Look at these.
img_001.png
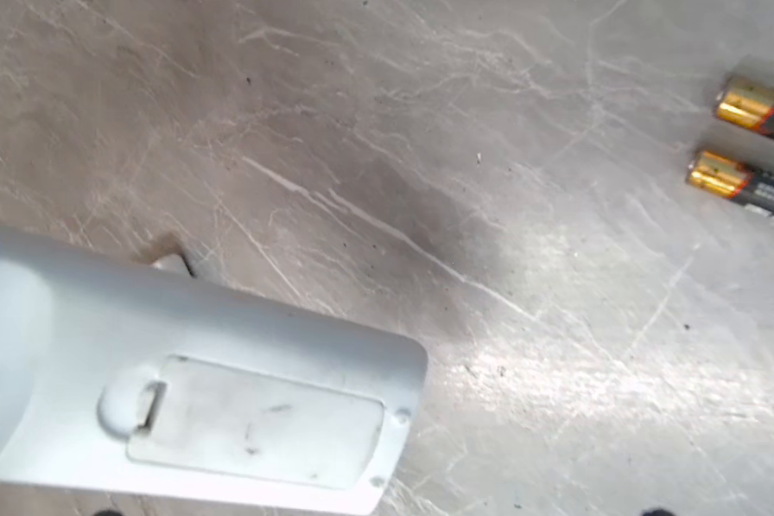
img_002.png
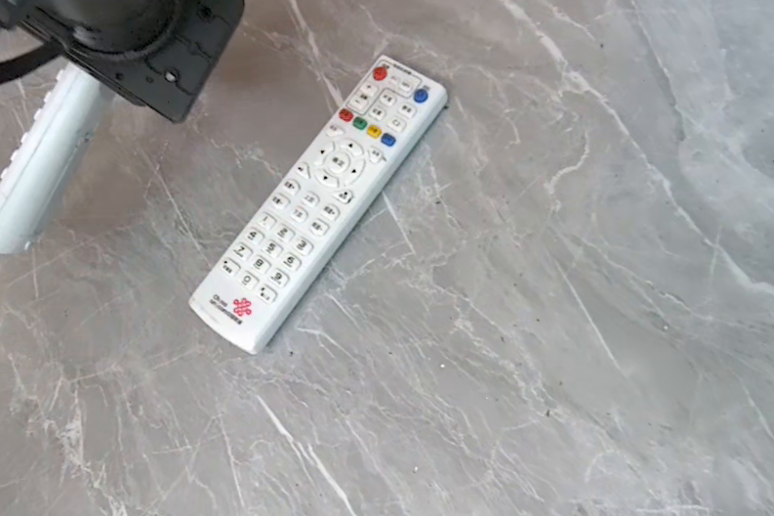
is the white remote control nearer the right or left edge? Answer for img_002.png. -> left
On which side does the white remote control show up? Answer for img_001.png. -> left
